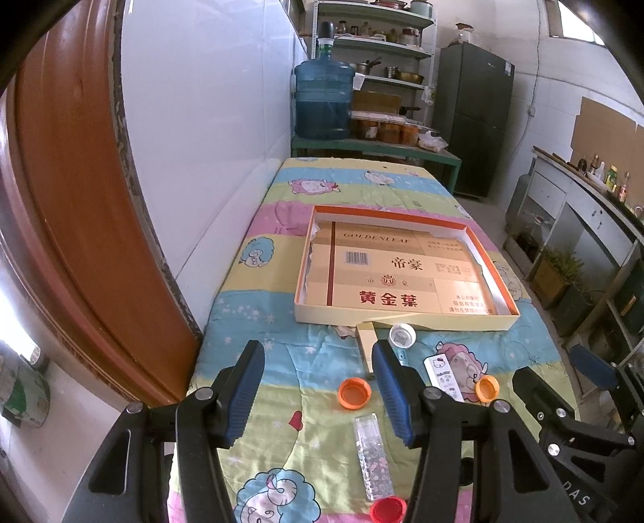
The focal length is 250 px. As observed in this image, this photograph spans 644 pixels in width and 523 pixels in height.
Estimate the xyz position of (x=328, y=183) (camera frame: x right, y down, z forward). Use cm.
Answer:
(2.3, -24.4, 58.6)

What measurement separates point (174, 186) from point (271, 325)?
0.18m

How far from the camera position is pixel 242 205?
1.316 feet

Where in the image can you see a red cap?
[389,509]

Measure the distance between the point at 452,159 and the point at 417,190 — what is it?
1.980 ft

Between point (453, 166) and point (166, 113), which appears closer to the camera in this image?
point (166, 113)

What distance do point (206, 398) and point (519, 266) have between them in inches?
69.12

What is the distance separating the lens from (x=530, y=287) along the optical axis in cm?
107.7

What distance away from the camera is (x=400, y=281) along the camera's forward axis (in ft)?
1.08

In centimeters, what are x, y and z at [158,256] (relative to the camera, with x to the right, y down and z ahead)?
(-14.2, -2.2, 18.6)

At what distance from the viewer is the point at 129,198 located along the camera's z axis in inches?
5.42

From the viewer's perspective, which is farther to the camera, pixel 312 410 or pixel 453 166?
pixel 453 166

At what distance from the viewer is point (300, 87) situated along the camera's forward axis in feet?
2.69

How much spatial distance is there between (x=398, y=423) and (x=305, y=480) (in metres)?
0.15

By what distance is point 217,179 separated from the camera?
0.956 feet

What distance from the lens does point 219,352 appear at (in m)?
0.25

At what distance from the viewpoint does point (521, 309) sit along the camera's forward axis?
0.982ft

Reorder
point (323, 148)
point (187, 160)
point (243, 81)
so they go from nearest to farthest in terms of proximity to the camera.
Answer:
point (187, 160) < point (243, 81) < point (323, 148)

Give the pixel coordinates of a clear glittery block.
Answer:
(372,457)
